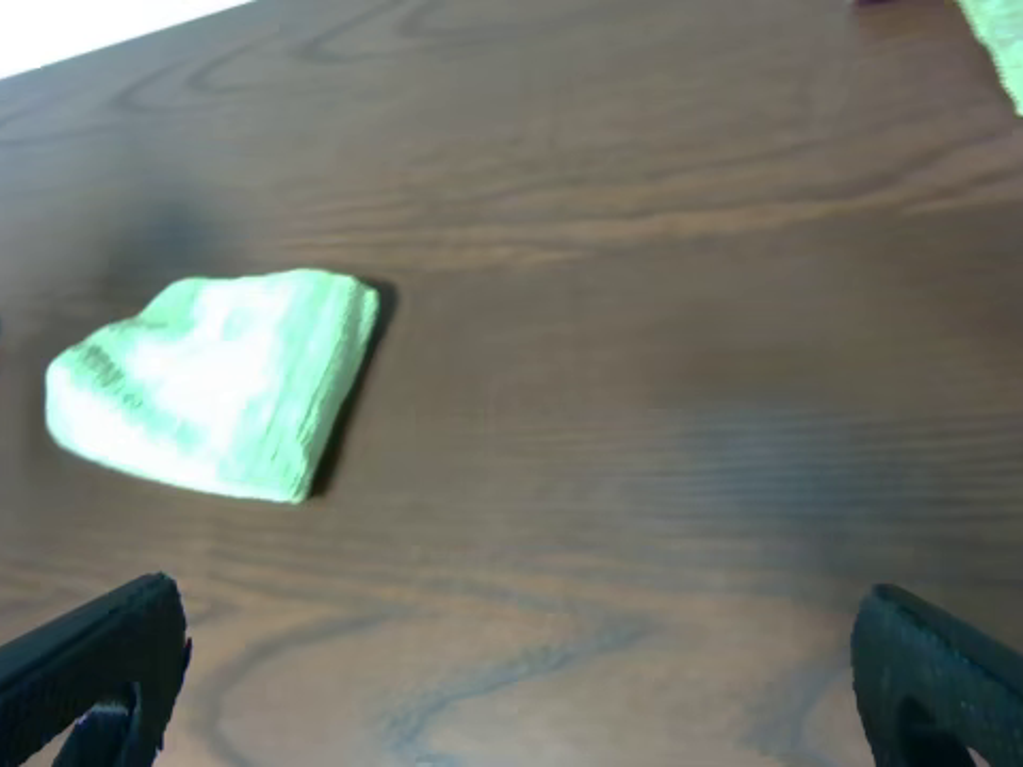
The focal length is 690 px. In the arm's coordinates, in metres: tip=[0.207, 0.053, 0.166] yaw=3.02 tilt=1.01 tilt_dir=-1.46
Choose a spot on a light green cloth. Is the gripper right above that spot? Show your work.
Light green cloth: pixel (192, 397)
Going straight down, the gripper lands at: (685, 730)
Error right in the picture ≈ -0.216 m
Error up in the picture ≈ 0.146 m
Picture right, in the arm's axes = (cos(yaw), sin(yaw)) = (cos(3.02), sin(3.02)) = (-0.993, 0.121)
Picture up, in the arm's axes = (-sin(yaw), cos(yaw)) = (-0.121, -0.993)
Move = error right × picture right + error up × picture up = -0.216 × (-0.993, 0.121) + 0.146 × (-0.121, -0.993) = (0.197, -0.171) m
Target = tip + move = (0.207, 0.053) + (0.197, -0.171) = (0.404, -0.118) m
Length of the move = √(0.197² + (-0.171)²) = 0.261 m
Lined up (within 0.02 m)? 0.261 ≥ 0.02, so no
